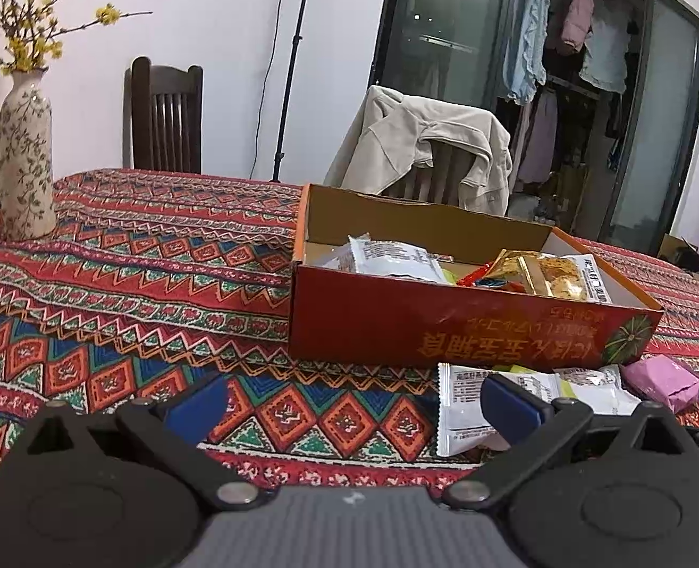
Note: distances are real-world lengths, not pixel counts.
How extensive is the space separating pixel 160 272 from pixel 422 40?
2026 mm

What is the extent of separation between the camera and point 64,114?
1.649ft

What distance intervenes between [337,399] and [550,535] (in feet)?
0.655

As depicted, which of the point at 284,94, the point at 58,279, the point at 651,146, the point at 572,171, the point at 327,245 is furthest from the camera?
the point at 572,171

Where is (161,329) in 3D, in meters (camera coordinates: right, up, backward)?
(-0.136, -0.033, -0.265)

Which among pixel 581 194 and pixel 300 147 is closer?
pixel 300 147

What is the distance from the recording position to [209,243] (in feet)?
1.361

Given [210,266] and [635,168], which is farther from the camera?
[635,168]

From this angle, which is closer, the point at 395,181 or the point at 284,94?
the point at 395,181

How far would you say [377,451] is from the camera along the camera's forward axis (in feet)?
0.673

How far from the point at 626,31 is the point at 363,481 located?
3679 millimetres

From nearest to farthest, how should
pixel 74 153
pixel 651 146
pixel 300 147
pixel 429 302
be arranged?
pixel 429 302, pixel 74 153, pixel 300 147, pixel 651 146

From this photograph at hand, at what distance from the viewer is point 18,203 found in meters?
0.318

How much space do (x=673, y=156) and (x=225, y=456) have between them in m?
3.136

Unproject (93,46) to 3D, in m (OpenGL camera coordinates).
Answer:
(-0.470, 0.431, -0.515)

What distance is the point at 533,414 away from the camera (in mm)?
99

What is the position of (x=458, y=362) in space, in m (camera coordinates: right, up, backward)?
(0.079, -0.057, -0.278)

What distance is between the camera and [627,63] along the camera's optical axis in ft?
7.458

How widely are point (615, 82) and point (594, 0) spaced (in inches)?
27.53

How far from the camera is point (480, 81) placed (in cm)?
188.6

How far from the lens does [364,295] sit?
0.800 ft

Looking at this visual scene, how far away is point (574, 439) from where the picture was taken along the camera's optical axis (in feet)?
0.248

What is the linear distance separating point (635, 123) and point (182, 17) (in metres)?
2.555
